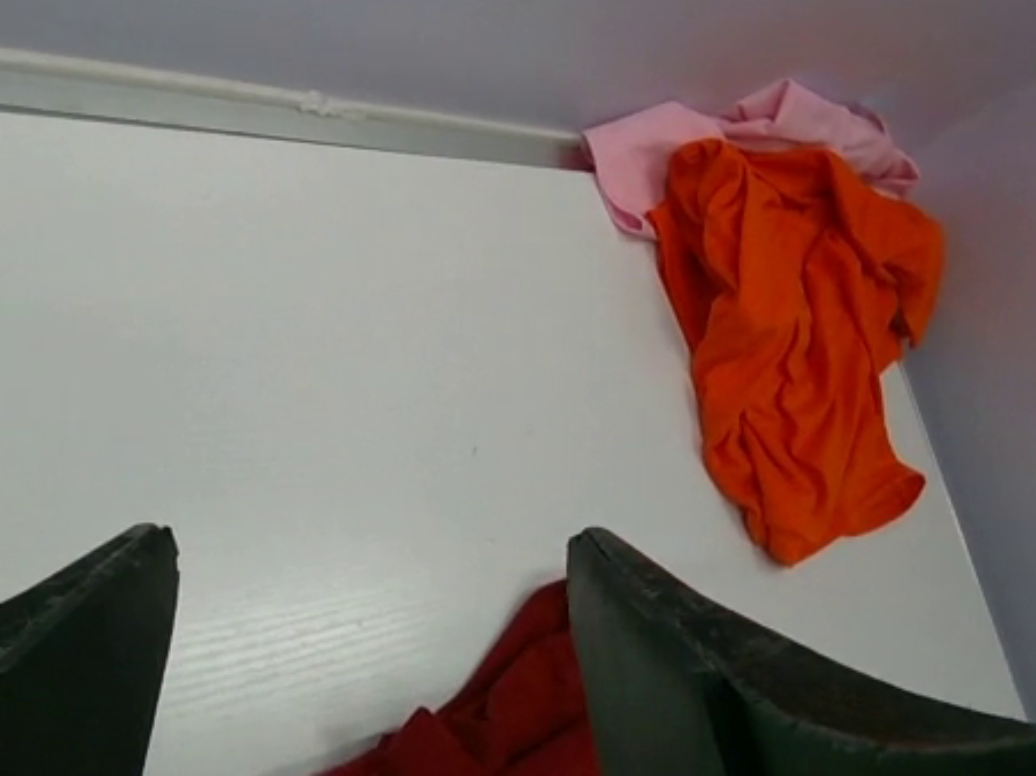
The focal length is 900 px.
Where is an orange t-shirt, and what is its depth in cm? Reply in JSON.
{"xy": [774, 259], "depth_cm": 60.7}
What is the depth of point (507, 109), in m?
0.60
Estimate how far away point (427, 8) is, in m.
0.49
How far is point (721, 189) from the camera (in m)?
0.61
